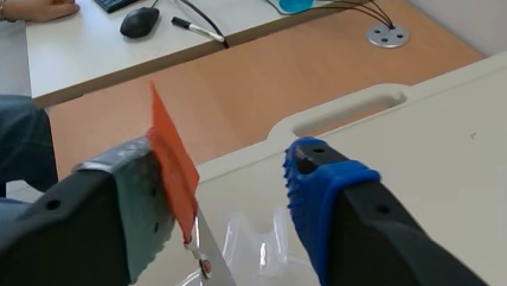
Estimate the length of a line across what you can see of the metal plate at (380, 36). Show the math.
Real size ≈ 7.5 cm
Edge pixels: (366, 34), (409, 38)
Apparent size = √((409 - 366)² + (38 - 34)²) = 43 px
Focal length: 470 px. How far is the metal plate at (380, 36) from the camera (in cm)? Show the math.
Depth = focal length × real size / apparent size = 470 × 7.5 / 43 = 82.0 cm
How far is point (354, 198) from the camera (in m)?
0.083
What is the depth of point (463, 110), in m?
0.371
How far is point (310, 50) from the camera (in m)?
0.822
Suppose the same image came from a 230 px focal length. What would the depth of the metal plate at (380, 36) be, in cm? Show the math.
Depth = focal length × real size / apparent size = 230 × 7.5 / 43 = 40.1 cm
